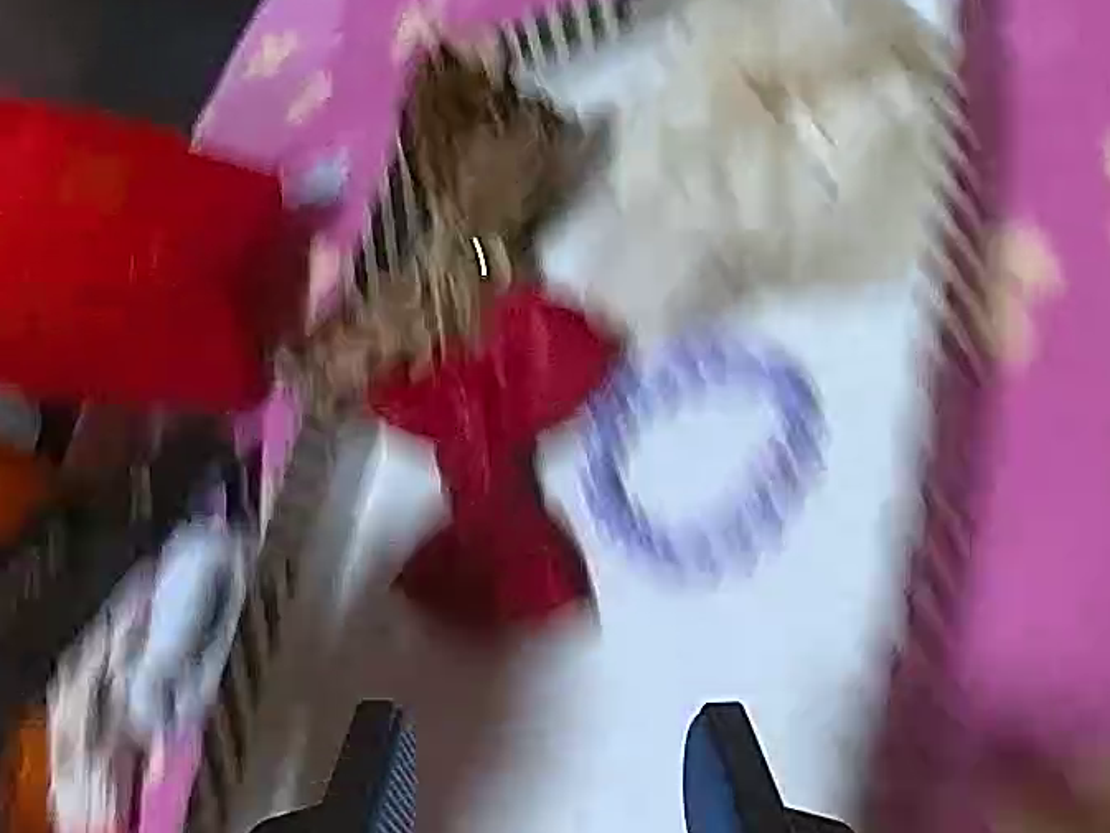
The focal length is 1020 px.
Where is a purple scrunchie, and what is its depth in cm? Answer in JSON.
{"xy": [705, 461], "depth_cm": 26.3}
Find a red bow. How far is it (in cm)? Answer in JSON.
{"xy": [495, 461], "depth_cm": 30.3}
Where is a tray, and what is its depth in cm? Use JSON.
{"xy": [851, 461], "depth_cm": 23.3}
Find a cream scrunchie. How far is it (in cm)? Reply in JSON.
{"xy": [767, 112], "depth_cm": 25.3}
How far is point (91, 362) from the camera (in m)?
0.392
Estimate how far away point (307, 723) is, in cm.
33.8
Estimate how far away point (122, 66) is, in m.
1.186
